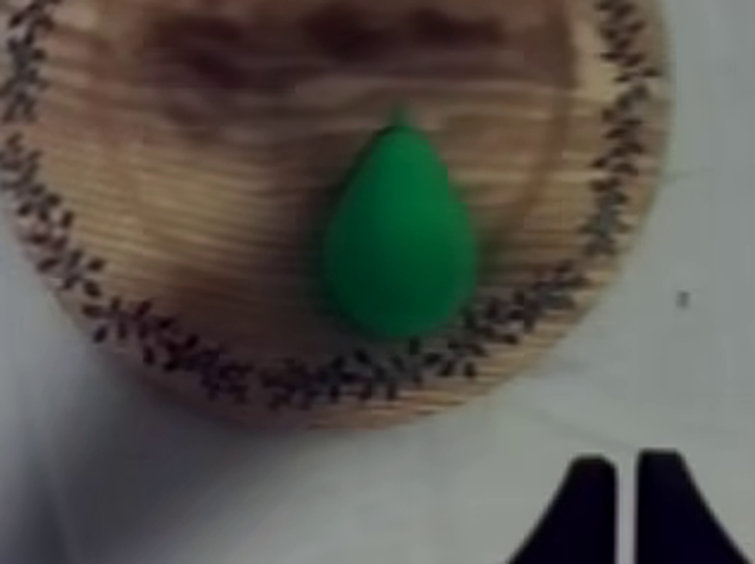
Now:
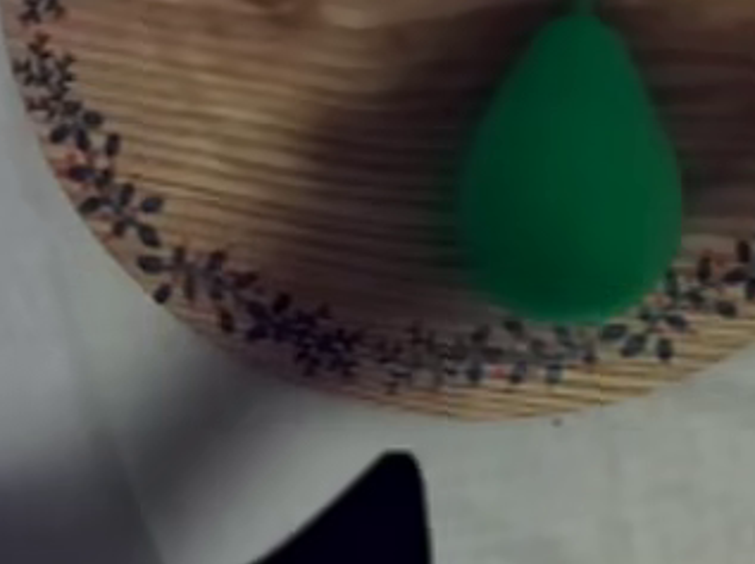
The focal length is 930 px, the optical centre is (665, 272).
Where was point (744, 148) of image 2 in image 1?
[514, 225]
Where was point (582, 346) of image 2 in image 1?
[411, 370]
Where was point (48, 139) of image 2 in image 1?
[16, 212]
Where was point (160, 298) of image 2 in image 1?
[98, 338]
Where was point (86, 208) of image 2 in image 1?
[44, 266]
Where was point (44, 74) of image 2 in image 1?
[16, 163]
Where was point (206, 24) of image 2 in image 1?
[142, 136]
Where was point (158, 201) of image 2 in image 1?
[101, 263]
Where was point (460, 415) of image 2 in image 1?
[324, 426]
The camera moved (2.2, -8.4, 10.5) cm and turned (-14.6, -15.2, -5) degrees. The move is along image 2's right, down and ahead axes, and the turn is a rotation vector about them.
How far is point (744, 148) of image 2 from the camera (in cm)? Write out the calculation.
In image 1: (514, 225)
Lens distortion: small
Without the rotation = (514, 225) rotated by (14.6, 15.2, 5) degrees = (778, -24)
Parallax in y = -24 − 148 = -172 px
Pixels from centre = -24 − 272 = -296 px
Depth = (focal length × move down − pixels from centre × move ahead) / parallax = (930 × (-8.4) − (-296) × 10.5) / (-172) = (-7812 − (-3108)) / (-172) = -4704 / (-172) = 27.3 cm
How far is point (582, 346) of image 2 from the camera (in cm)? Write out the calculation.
In image 1: (411, 370)
Lens distortion: too large to triangulate
Depth ≈ 27.8 cm
